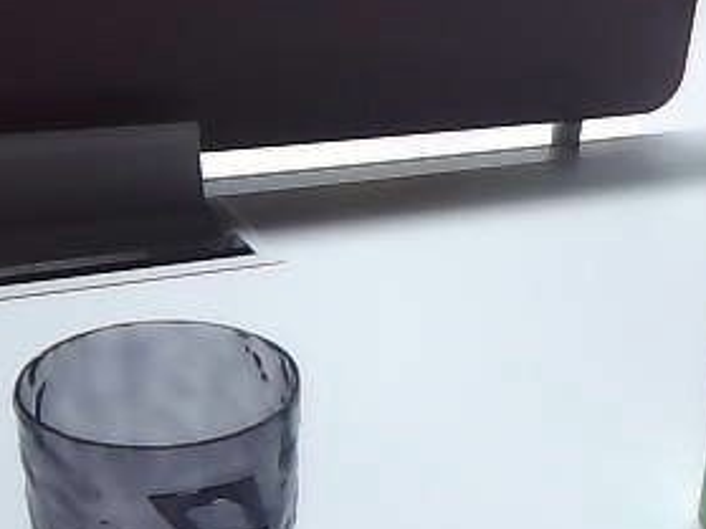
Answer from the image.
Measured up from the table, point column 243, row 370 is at 3.3 in.
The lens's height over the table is 9.6 in.
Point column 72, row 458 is 3.6 in above the table.
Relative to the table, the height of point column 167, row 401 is 2.8 in.
